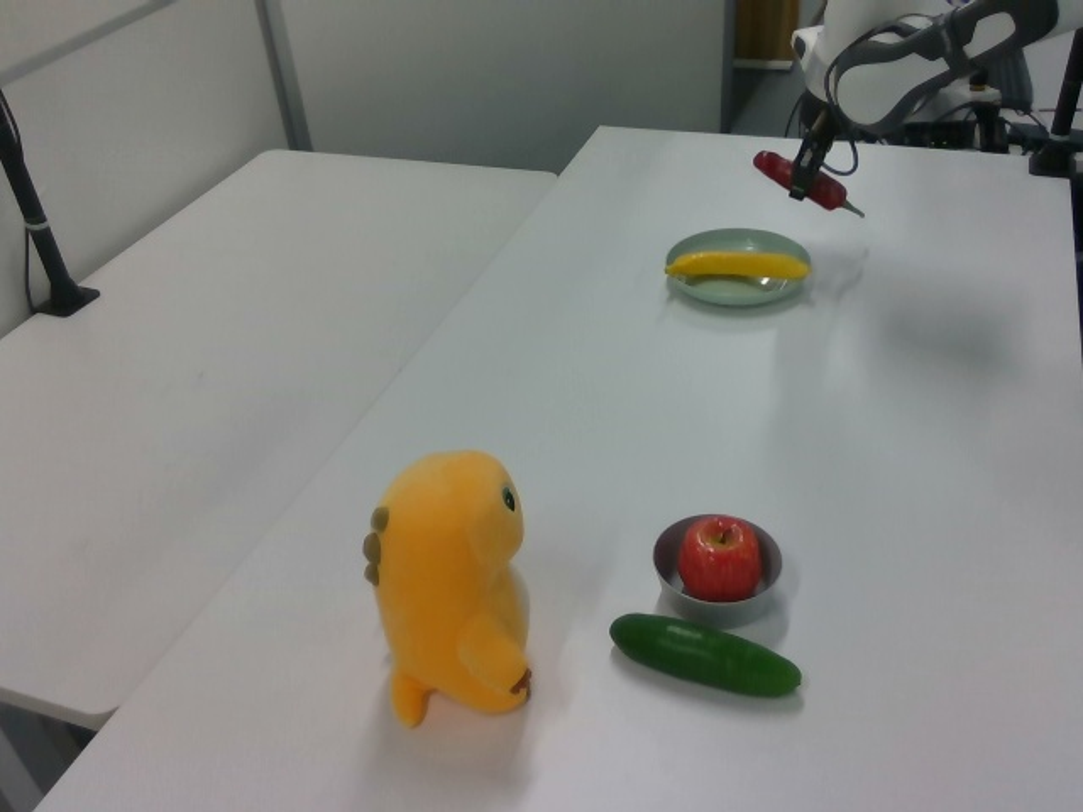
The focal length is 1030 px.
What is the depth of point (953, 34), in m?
1.036
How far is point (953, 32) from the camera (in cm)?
103.5
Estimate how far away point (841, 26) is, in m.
1.198
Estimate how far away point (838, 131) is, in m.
1.324
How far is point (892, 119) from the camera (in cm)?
113.5
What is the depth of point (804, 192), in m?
1.433
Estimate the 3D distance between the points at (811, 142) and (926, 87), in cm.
27.0
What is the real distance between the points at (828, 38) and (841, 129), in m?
0.133
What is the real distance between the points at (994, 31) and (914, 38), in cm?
8.5
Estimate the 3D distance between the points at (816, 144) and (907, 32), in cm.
23.0
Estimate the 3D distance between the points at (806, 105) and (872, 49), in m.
0.209
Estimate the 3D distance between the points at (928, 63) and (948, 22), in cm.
4.5
